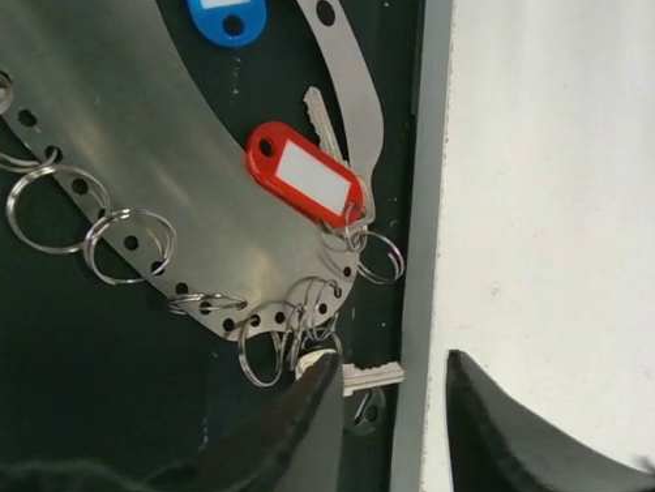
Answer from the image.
Reading the image from its top edge downward, does the blue tag at pixel (222, 3) come before the red tag at pixel (300, 175)? Answer: yes
If the blue tag at pixel (222, 3) and the black ledge at pixel (39, 368) were swept leftward together in the camera's view, which of the blue tag at pixel (222, 3) or the black ledge at pixel (39, 368) would be at the back, liable to be bumped from behind? Answer: the blue tag
In the camera's view, should the gripper head right or left to get from the black ledge at pixel (39, 368) to the blue tag at pixel (222, 3)? Answer: right
If you slide a sheet of paper down over the printed photo from its top edge, which of the black ledge at pixel (39, 368) or the blue tag at pixel (222, 3) gets hidden first? Answer: the blue tag
